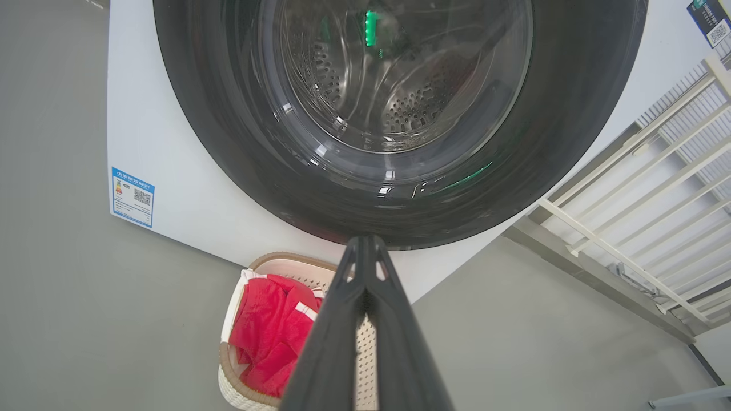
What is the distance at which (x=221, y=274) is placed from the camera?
0.558m

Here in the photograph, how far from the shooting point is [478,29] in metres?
0.328

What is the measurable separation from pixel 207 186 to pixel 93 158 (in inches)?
14.41

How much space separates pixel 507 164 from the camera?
0.362 m

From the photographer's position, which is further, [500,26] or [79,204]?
[79,204]

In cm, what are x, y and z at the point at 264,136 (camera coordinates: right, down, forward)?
(-13.1, -8.1, 36.7)

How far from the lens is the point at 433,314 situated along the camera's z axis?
786 millimetres

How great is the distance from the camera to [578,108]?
30.5 cm

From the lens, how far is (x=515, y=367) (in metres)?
0.801

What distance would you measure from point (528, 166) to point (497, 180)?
0.040 metres

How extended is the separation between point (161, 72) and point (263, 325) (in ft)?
1.240

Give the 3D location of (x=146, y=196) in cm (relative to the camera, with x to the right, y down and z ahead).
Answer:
(-37.4, -0.4, 47.5)

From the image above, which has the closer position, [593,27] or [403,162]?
[593,27]

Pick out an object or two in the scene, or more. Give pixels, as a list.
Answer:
- perforated drum (411, 103)

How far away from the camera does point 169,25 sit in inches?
11.31

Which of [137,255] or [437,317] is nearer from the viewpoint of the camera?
[137,255]

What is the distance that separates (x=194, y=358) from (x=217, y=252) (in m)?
0.188

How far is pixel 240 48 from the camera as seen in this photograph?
315 mm
